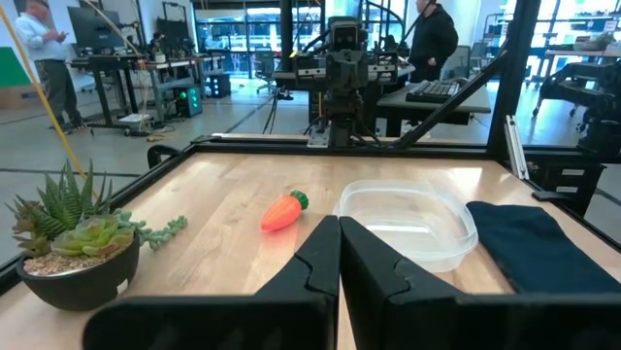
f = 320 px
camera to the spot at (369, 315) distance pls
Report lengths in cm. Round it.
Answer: The depth is 7 cm.
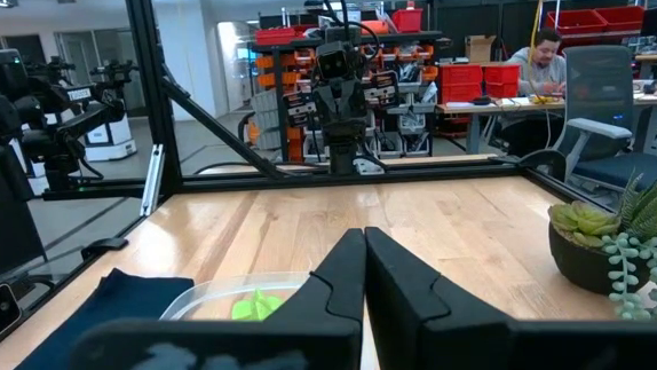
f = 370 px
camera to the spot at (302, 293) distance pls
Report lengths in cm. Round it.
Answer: The depth is 7 cm.
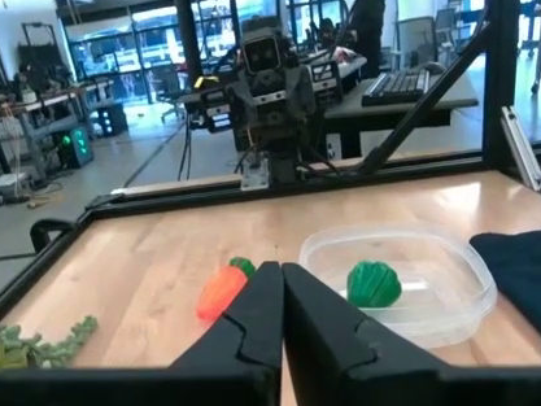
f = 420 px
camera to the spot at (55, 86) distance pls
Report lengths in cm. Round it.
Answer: The depth is 445 cm.
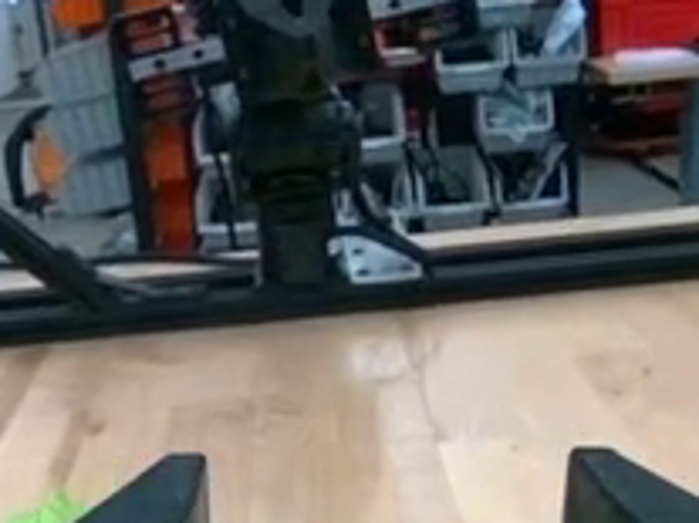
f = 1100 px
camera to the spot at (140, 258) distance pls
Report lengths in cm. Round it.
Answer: The depth is 85 cm.
